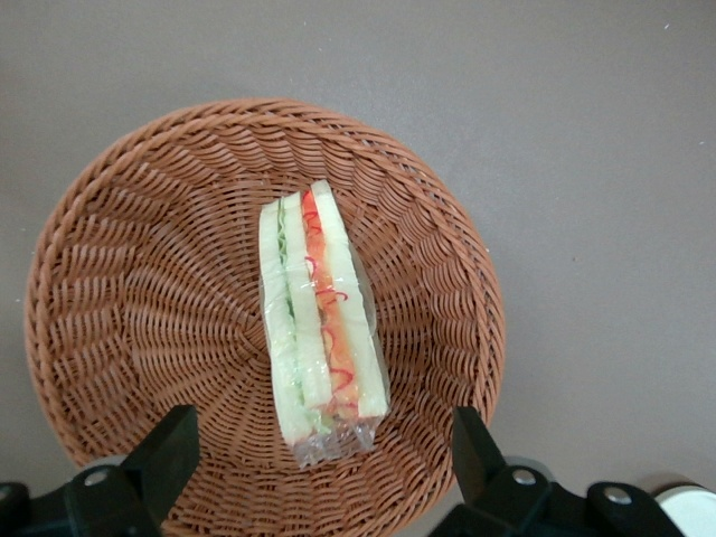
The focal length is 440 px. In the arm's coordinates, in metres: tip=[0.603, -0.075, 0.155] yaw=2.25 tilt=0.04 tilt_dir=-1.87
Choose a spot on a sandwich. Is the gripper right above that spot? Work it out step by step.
Sandwich: pixel (319, 319)
Spot straight below the gripper: (333, 389)
Offset right in the image: about -0.008 m
Offset up in the image: about 0.025 m
Image right, in the arm's axes = (cos(yaw), sin(yaw)) = (cos(2.25), sin(2.25)) = (-0.628, 0.778)
Image up, in the arm's axes = (-sin(yaw), cos(yaw)) = (-0.778, -0.628)
Move = offset right * image right + offset up * image up = -0.008 * (-0.628, 0.778) + 0.025 * (-0.778, -0.628) = (-0.014, -0.022) m
Goal = tip + move = (0.603, -0.075) + (-0.014, -0.022) = (0.589, -0.097) m
Length of the move = sqrt((-0.014)^2 + (-0.022)^2) = 0.026 m
Lined up (within 0.02 m)? 0.026 >= 0.02, so no
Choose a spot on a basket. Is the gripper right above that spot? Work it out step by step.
Basket: pixel (147, 291)
Spot straight below the gripper: (333, 389)
Offset right in the image: about -0.139 m
Offset up in the image: about 0.024 m
Image right, in the arm's axes = (cos(yaw), sin(yaw)) = (cos(2.25), sin(2.25)) = (-0.628, 0.778)
Image up, in the arm's axes = (-sin(yaw), cos(yaw)) = (-0.778, -0.628)
Move = offset right * image right + offset up * image up = -0.139 * (-0.628, 0.778) + 0.024 * (-0.778, -0.628) = (0.069, -0.123) m
Goal = tip + move = (0.603, -0.075) + (0.069, -0.123) = (0.672, -0.198) m
Length of the move = sqrt(0.069^2 + (-0.123)^2) = 0.141 m
Lined up (within 0.02 m)? 0.141 >= 0.02, so no
